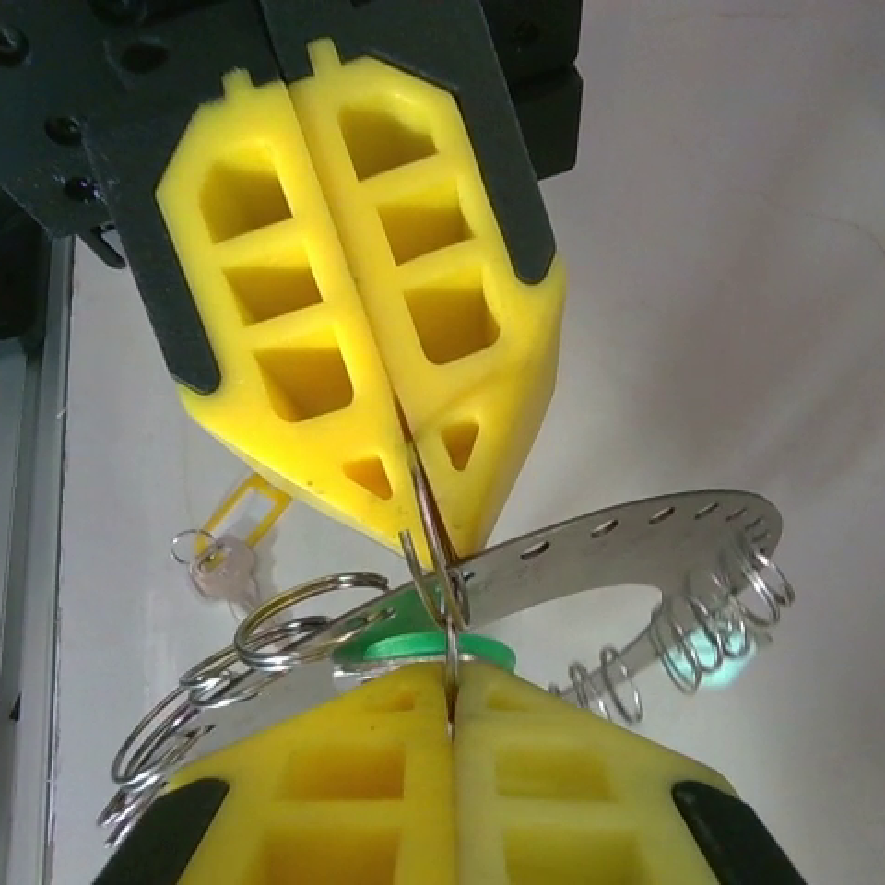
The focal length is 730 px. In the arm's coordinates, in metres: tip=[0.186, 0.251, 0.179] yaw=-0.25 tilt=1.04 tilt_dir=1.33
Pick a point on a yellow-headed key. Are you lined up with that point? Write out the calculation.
Yellow-headed key: at (236, 526)
Where the gripper would land if lowered vertically: (463, 826)
Error right in the picture ~ -0.092 m
Error up in the picture ~ 0.110 m
Picture right, in the arm's axes = (cos(yaw), sin(yaw)) = (cos(-0.25), sin(-0.25)) = (0.969, -0.247)
Picture up, in the arm's axes = (-sin(yaw), cos(yaw)) = (0.247, 0.969)
Move = error right * picture right + error up * picture up = -0.092 * (0.969, -0.247) + 0.110 * (0.247, 0.969) = (-0.062, 0.129) m
Target = tip + move = (0.186, 0.251) + (-0.062, 0.129) = (0.124, 0.380) m
Length of the move = sqrt((-0.062)**2 + 0.129**2) = 0.143 m
Lined up (within 0.02 m)? 0.143 >= 0.02, so no
